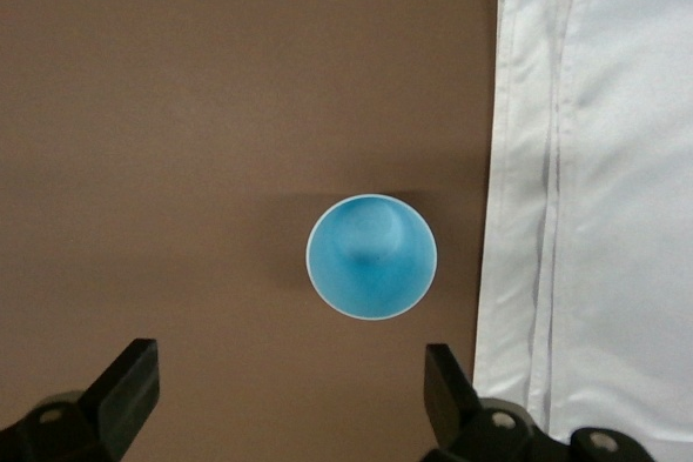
Before approaching the blue cup, the arm must first move 5 cm right and 0 cm up.
Along the gripper's pointing direction, the blue cup lies ahead of the fingertips by 19 cm.
